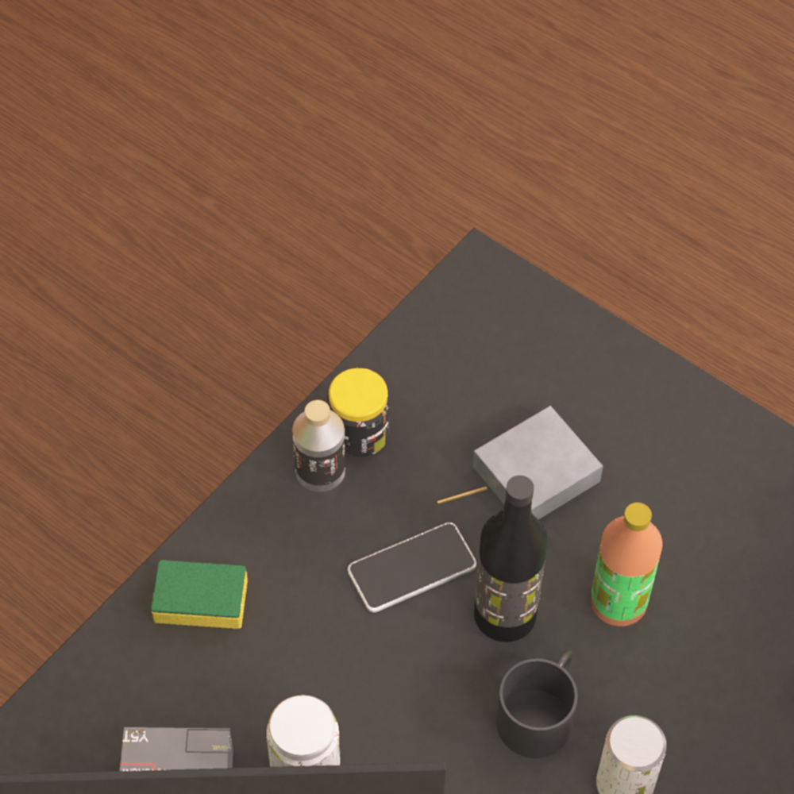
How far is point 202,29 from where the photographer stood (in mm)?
4039

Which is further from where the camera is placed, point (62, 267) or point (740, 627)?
point (62, 267)

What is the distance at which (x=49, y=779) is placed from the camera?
5.713ft

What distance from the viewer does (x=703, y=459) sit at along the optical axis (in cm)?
245.8

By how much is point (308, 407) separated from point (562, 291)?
17.93 inches

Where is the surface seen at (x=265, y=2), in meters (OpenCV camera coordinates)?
(-0.278, -0.834, 4.084)

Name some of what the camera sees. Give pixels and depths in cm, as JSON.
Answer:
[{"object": "jar", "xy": [302, 734], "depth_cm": 211.0}]

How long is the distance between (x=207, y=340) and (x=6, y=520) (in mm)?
511

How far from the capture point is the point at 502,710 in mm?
2186

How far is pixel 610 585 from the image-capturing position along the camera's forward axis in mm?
2254

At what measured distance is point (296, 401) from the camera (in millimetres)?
3531

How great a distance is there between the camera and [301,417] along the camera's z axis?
2358 mm

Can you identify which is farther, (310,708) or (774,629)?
(774,629)

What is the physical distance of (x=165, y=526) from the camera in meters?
3.39

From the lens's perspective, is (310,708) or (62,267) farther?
(62,267)

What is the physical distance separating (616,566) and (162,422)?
146.6cm

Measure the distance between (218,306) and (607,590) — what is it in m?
1.55

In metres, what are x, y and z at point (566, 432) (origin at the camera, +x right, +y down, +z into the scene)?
(0.214, 0.045, 2.432)
